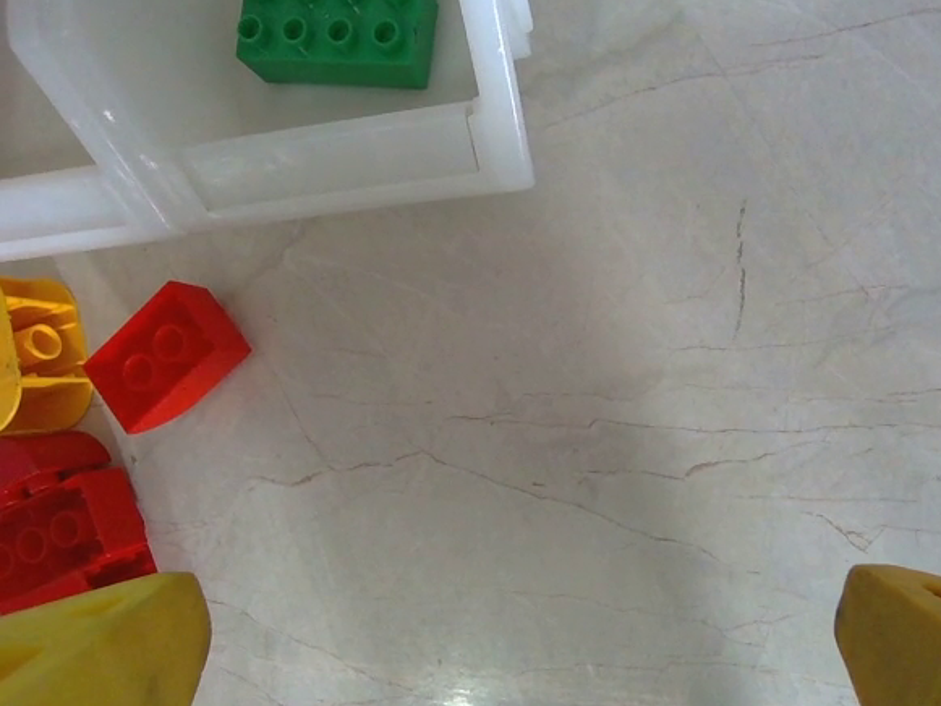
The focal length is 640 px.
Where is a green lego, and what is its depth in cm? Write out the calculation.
Pixel: (311, 29)
Endpoints: (239, 24), (433, 32)
Apparent span = √((433 − 239)² + (32 − 24)²) = 194 px
True span ≈ 6.6 cm
Distance = focal length × true span ÷ apparent span = 640 × 6.6 ÷ 194 = 21.8 cm
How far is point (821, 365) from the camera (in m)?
0.200
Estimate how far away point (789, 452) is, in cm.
20.1
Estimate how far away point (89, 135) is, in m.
0.178
